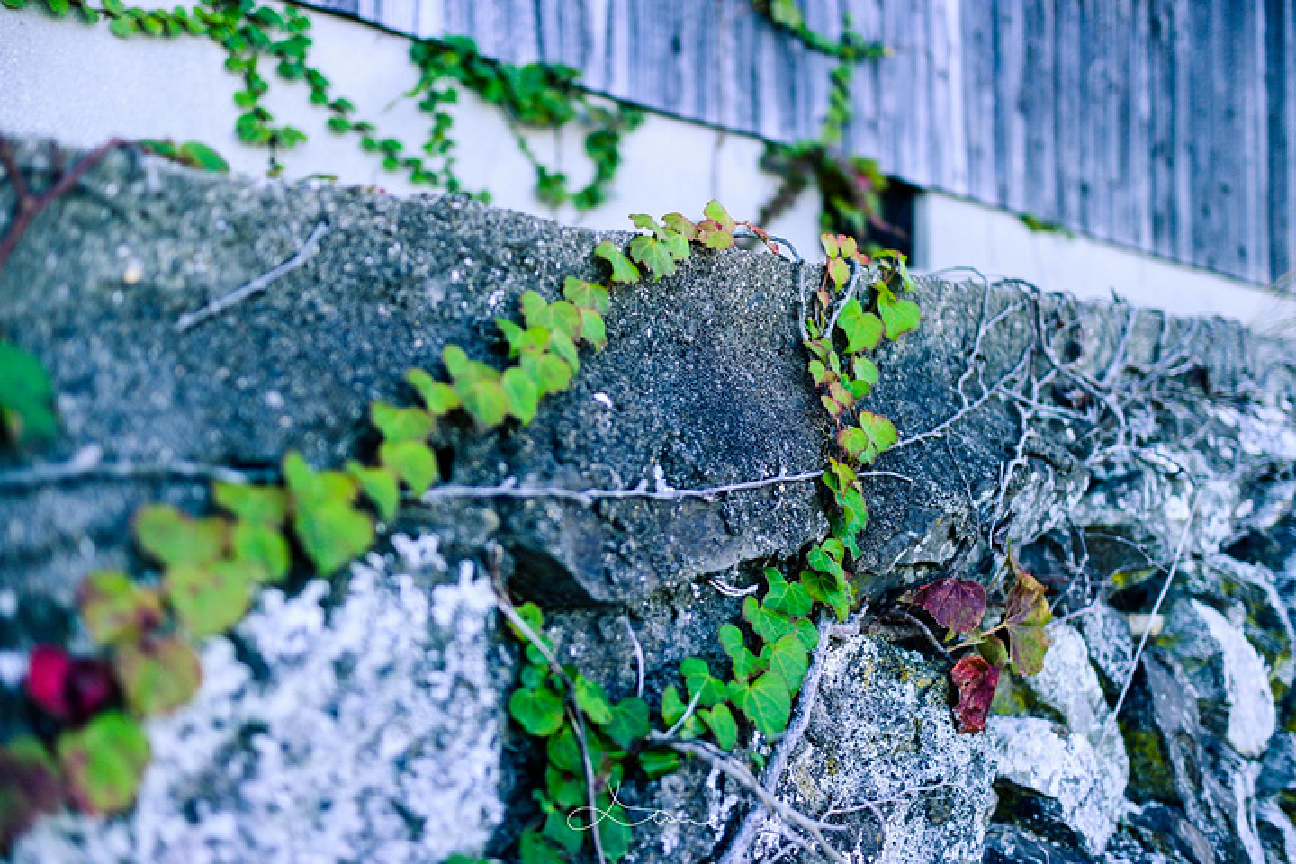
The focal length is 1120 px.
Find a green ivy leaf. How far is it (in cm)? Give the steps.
Position in the image: (103, 762)
Opposite edges: (92, 812), (116, 711)
Apparent size = √((116 − 92)² + (812 − 711)²) = 104 px
Actual size ≈ 4.3 cm
Distance from the camera = focal length × actual size ÷ apparent size = 1120 × 4.3 ÷ 104 = 46.3 cm
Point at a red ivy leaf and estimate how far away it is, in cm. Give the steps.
Position in the image: (69, 684)
Opposite edges: (27, 668), (112, 701)
Apparent size = √((112 − 27)² + (701 − 668)²) = 91 px
Actual size ≈ 3.8 cm
Distance from the camera = focal length × actual size ÷ apparent size = 1120 × 3.8 ÷ 91 = 46.8 cm
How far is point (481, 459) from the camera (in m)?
0.591
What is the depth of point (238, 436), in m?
0.531
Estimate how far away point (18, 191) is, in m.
0.503
